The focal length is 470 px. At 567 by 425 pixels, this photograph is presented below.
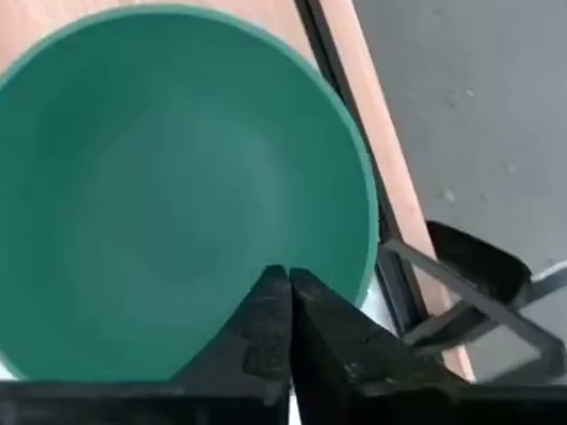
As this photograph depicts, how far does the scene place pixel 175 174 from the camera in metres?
0.212

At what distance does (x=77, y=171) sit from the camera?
19.5 cm

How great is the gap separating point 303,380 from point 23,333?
0.421 feet

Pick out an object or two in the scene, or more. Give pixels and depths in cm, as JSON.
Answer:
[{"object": "teal bowl", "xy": [139, 191], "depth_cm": 21.0}]

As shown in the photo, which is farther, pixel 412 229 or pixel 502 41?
pixel 502 41

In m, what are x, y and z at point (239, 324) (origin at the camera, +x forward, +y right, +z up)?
(0.075, -0.007, -0.018)

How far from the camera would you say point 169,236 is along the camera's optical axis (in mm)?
216

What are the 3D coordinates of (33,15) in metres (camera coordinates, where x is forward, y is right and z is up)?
(0.211, -0.119, 0.094)

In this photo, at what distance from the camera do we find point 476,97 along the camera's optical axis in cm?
118.9

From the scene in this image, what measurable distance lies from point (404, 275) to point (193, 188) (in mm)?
169

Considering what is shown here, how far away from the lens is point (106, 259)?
206 millimetres

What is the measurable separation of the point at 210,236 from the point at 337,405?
159mm

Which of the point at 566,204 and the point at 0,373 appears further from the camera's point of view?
the point at 566,204

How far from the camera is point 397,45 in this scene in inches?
44.17

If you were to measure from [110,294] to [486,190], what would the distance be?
121.2 cm

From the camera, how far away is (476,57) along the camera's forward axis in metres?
1.166

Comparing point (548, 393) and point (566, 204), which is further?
point (566, 204)

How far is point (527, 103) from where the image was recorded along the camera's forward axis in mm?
1220
